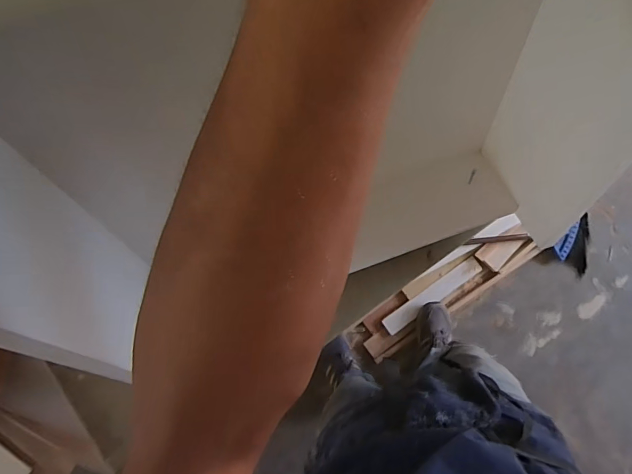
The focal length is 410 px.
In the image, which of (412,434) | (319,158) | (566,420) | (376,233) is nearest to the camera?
(319,158)

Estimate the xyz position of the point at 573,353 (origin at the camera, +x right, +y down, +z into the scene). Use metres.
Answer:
(0.823, 0.373, 1.298)

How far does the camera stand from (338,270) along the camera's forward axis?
152mm

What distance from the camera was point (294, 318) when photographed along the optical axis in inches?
5.73

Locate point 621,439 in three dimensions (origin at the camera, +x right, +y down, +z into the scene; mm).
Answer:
(934, 621, 1242)

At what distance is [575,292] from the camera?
4.347 feet

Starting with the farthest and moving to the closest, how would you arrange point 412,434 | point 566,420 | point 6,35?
point 566,420
point 412,434
point 6,35

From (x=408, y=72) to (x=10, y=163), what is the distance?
1.637 feet

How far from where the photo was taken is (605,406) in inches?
49.81

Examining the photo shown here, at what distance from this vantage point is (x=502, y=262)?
1297 mm

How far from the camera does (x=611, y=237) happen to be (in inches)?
53.00

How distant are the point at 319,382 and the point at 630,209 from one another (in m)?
1.163

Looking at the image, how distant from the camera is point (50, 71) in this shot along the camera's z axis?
36.4 centimetres

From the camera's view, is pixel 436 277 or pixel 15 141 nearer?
pixel 15 141

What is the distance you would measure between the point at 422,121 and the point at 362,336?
850mm

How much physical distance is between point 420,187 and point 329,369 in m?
0.784

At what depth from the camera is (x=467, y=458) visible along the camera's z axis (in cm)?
37.2

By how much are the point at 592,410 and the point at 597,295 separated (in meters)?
0.359

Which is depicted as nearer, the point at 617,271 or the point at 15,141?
the point at 15,141

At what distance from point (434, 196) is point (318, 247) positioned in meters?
0.550

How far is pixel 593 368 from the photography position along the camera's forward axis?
1.286 meters

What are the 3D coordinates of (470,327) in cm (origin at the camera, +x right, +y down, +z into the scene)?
(50.5, 29.5, 132.3)

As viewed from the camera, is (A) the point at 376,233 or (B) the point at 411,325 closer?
(A) the point at 376,233
